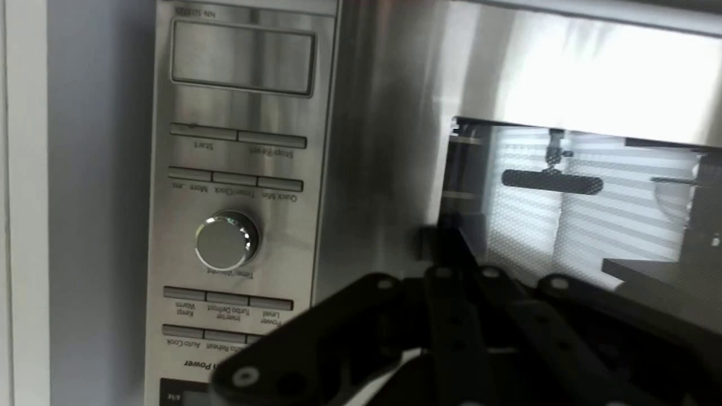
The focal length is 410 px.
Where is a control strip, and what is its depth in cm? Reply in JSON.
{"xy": [242, 113], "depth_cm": 20.5}
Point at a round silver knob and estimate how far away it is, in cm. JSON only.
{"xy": [223, 244], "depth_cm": 20.3}
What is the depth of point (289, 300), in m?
0.22
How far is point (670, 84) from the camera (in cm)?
19.9
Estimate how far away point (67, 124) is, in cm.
21.3
